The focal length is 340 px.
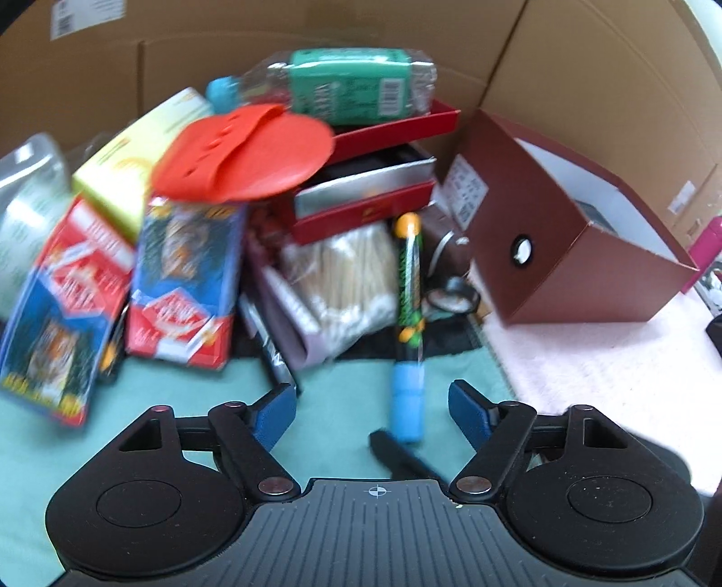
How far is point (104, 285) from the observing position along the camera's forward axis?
133mm

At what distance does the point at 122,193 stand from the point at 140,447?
0.152 m

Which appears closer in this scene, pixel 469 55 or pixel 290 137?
pixel 290 137

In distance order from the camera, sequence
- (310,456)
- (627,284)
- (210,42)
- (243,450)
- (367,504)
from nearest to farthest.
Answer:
(367,504) < (243,450) < (310,456) < (210,42) < (627,284)

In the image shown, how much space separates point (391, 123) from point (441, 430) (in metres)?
0.187

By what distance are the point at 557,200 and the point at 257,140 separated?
189 millimetres

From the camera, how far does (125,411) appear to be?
0.446 feet

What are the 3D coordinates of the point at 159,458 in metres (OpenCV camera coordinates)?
(-0.050, 0.035, 0.061)

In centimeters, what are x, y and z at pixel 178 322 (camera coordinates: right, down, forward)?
(-10.2, 0.8, 15.4)

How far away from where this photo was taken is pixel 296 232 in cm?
18.1

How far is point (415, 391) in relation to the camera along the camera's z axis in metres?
0.175

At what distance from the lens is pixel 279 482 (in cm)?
6.1

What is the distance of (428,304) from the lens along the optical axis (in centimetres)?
23.5

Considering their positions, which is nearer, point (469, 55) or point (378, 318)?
point (378, 318)

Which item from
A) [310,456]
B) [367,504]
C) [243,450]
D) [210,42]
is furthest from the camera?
[210,42]

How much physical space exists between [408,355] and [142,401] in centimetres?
14.8

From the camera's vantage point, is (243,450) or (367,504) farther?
(243,450)

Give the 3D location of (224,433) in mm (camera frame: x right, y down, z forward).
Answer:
(-41, 34, 80)

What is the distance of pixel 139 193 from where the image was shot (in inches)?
6.10

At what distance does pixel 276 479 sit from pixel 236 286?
0.133m

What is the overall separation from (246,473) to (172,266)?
13.1 cm

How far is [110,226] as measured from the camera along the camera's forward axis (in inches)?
5.43

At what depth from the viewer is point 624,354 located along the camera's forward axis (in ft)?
0.898
